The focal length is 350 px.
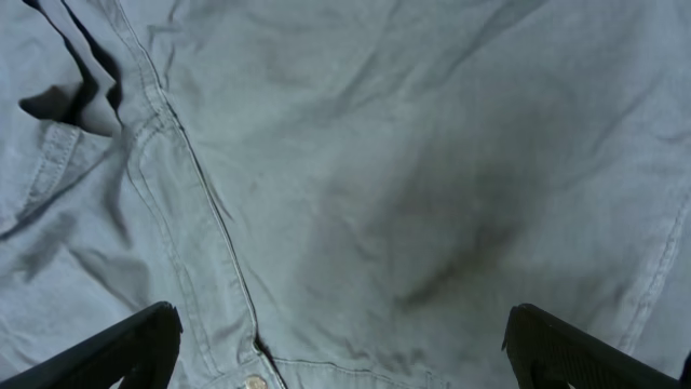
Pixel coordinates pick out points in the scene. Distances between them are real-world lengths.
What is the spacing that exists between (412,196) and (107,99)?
21.2 centimetres

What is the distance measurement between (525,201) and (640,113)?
7.1 cm

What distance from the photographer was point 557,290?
20.0cm

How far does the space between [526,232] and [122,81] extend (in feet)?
0.886

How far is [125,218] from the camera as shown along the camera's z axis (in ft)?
0.806

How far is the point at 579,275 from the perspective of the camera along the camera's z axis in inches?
7.72

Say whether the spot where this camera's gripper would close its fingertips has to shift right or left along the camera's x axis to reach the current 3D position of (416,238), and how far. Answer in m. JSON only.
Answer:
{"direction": "right", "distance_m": 0.045}

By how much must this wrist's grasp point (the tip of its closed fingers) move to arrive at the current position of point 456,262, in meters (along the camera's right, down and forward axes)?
(0.068, 0.006, 0.113)

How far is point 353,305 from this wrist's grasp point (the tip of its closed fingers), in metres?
0.135

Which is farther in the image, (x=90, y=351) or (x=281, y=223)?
(x=281, y=223)

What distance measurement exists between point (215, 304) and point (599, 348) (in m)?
0.228

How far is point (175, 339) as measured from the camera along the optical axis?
94 mm

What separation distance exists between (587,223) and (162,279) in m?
0.273

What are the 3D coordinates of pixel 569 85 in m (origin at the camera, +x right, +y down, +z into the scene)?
(0.120, -0.057, 0.183)

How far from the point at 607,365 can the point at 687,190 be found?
0.592 feet

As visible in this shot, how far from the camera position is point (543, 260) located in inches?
7.82

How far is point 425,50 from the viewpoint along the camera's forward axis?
0.636 feet

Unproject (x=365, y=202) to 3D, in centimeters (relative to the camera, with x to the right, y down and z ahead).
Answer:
(1.4, 0.6, 21.3)

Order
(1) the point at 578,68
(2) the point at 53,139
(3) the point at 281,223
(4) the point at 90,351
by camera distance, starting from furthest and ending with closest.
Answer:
1. (2) the point at 53,139
2. (3) the point at 281,223
3. (1) the point at 578,68
4. (4) the point at 90,351

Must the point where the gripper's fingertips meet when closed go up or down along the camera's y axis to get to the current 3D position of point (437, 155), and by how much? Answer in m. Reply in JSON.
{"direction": "up", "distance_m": 0.057}

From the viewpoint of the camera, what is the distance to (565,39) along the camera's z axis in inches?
7.10

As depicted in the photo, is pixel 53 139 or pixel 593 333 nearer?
pixel 593 333

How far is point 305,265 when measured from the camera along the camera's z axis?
0.742 ft

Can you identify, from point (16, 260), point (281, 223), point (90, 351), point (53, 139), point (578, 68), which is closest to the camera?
point (90, 351)

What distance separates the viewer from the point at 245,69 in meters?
0.214

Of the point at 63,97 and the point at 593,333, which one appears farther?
the point at 63,97

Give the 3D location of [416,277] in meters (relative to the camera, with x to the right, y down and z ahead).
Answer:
(0.045, 0.051, 0.214)
